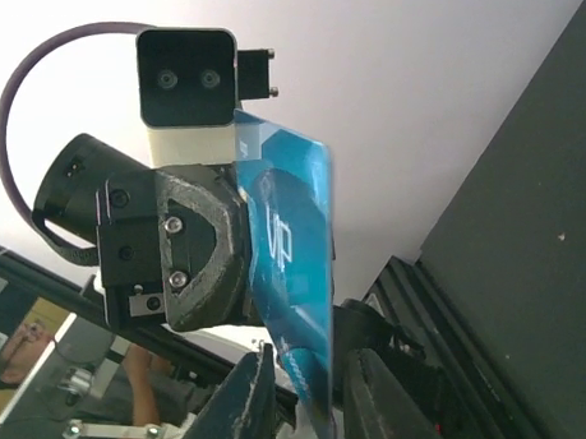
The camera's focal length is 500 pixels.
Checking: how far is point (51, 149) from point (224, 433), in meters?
I get 0.743 meters.

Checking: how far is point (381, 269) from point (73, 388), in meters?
I get 0.600 meters.

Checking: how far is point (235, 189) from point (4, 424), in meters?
I get 0.894 meters.

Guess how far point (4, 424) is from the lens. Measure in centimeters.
It's about 83.9 centimeters away.

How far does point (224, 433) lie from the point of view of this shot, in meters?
Estimated at 0.062 meters.

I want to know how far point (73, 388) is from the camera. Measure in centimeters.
91.6 centimeters from the camera.

